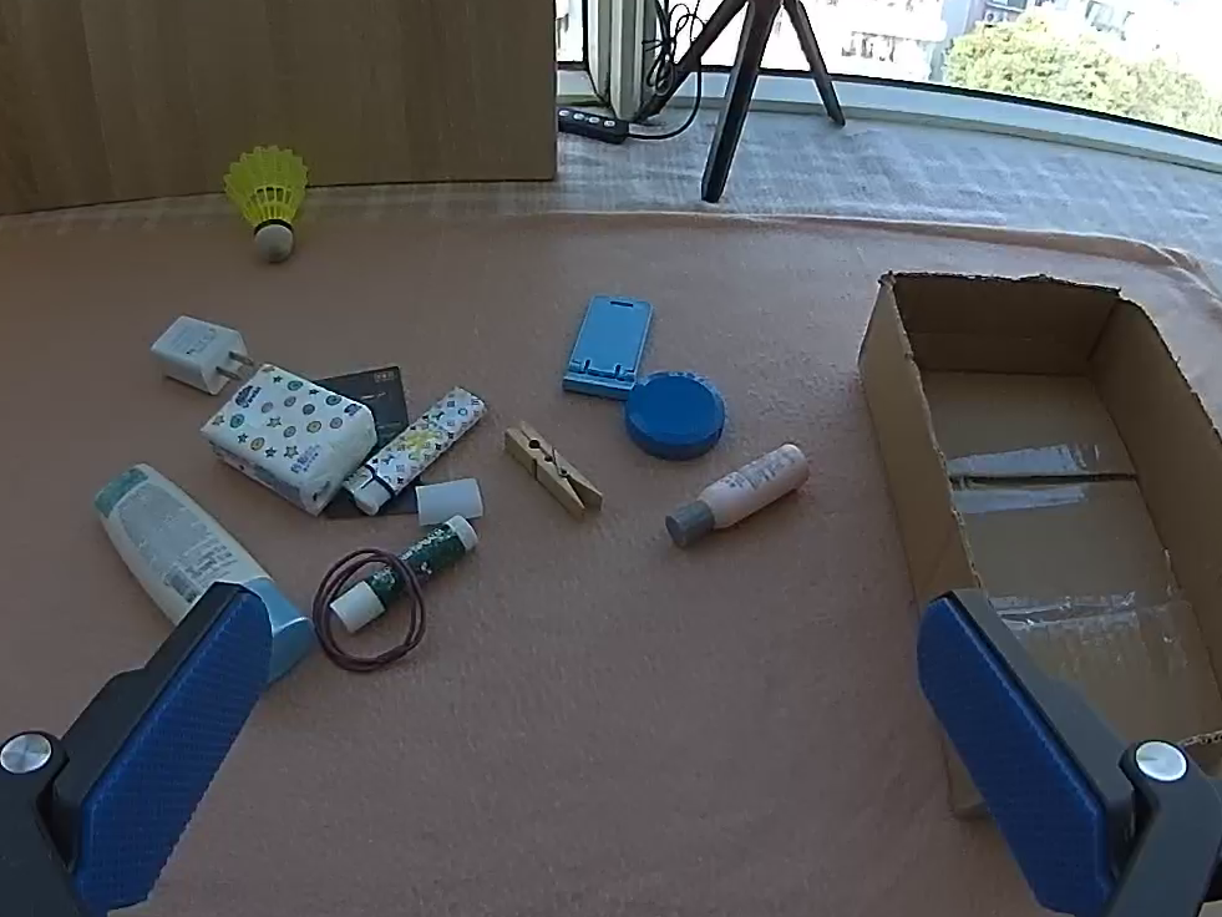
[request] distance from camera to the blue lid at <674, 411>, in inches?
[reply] ~15 inches
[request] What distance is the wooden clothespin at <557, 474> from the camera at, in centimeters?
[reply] ~35 centimeters
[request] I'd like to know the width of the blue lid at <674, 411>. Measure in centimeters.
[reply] ~5 centimeters
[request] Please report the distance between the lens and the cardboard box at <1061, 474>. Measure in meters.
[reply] ~0.35 meters
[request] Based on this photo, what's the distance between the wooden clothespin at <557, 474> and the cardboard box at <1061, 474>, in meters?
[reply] ~0.26 meters
